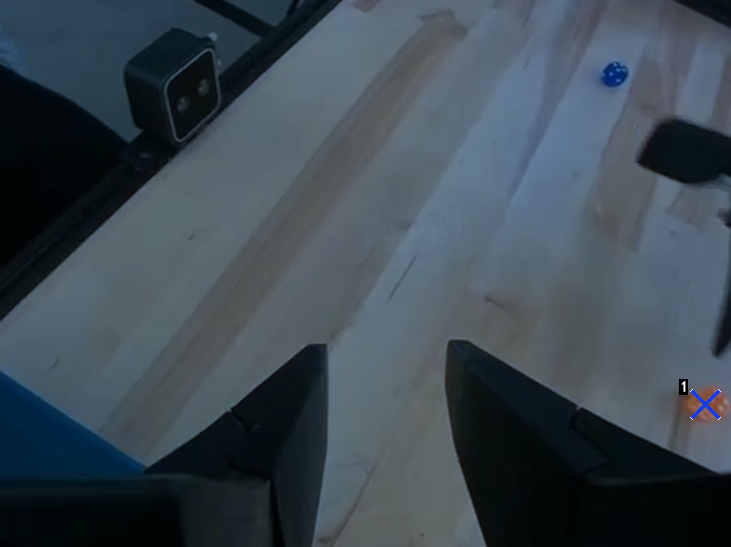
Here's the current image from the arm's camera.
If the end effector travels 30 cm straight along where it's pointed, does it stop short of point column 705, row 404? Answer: No.
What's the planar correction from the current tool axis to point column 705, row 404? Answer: 18.9 cm right, 10.9 cm down.
